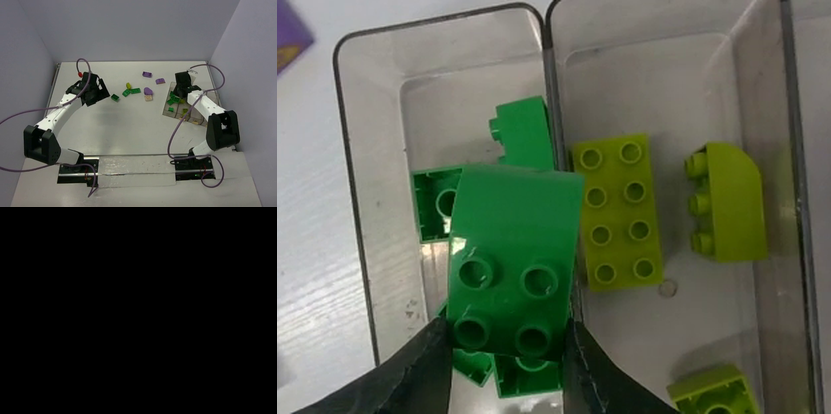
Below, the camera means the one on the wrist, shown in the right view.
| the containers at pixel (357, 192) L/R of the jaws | left |
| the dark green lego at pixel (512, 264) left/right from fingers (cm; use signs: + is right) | 0.2 |
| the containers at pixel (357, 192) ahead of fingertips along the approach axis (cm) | 6.5 |
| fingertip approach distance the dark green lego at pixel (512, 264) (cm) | 0.7 |
